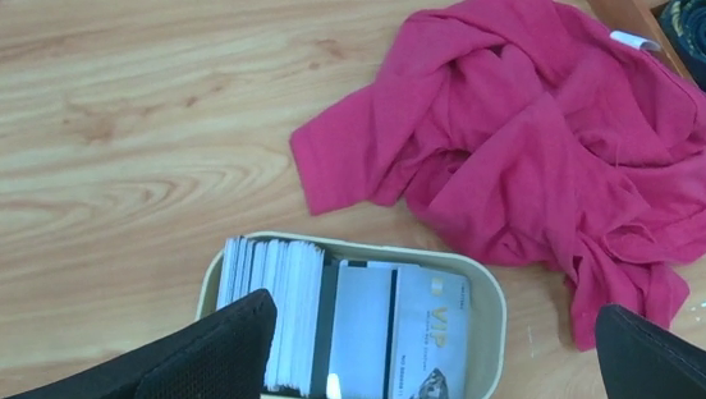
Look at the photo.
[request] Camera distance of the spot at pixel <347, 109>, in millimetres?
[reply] 409 mm
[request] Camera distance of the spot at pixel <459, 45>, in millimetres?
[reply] 391 mm
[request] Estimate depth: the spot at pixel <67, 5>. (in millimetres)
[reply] 481 mm
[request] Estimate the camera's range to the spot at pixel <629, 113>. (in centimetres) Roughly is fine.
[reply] 37 cm
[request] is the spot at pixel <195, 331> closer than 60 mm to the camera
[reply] nope
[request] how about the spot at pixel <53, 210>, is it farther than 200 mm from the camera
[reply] yep
